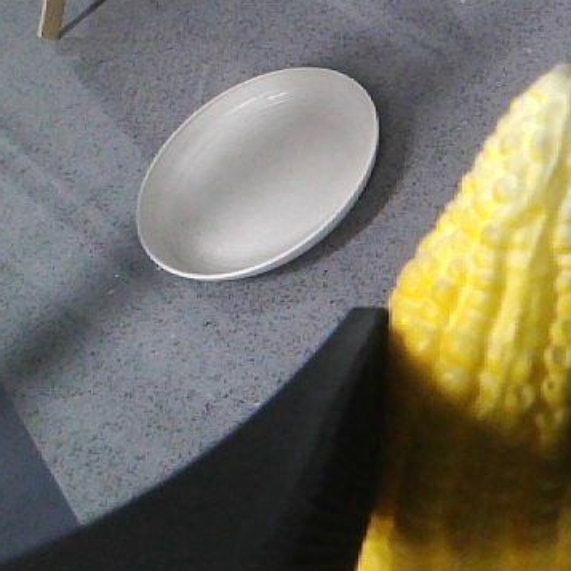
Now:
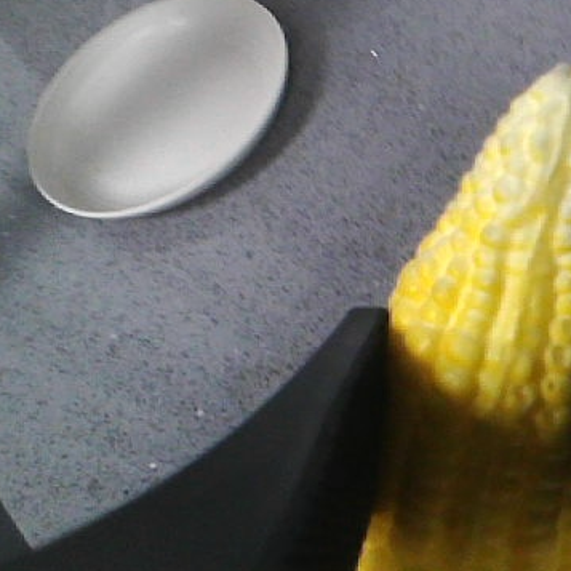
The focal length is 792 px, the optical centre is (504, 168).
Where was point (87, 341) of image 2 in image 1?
[184, 399]
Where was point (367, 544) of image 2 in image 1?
moved
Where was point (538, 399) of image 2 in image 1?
moved
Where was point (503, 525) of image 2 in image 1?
moved
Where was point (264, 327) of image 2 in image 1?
hidden
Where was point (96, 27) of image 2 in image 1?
[198, 98]
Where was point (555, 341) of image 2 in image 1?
moved
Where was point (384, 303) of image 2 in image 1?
hidden
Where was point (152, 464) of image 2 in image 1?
hidden
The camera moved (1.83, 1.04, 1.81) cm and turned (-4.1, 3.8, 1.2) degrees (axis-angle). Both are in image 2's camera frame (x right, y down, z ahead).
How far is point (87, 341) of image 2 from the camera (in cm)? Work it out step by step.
Same point in image 1: (184, 399)
Lens distortion: small
With the camera's turn undone = (184, 399) rotated by (4.1, -3.8, -1.2) degrees = (132, 352)
Parallax in x = 132 - 87 = 45 px
Pixels from centre = 132 - 504 = -372 px
Depth = (focal length * move right - pixels from centre * move ahead) / parallax = (792 * 1.83 - (-372) * 1.81) / 45 = (1449.36 - (-673.32)) / 45 = 2122.68 / 45 = 47.2 cm
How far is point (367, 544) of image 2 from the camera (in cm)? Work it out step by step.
Same point in image 1: it moved, so can't triangulate
Estimated depth: about 10.1 cm
